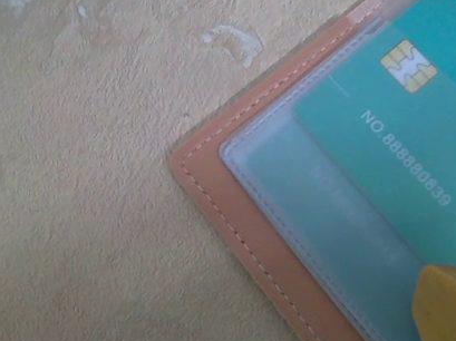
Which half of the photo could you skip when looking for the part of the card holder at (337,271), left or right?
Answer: left
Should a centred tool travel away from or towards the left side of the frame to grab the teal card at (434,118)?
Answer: away from
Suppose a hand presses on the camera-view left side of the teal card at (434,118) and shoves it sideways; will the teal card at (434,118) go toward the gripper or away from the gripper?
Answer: away from the gripper
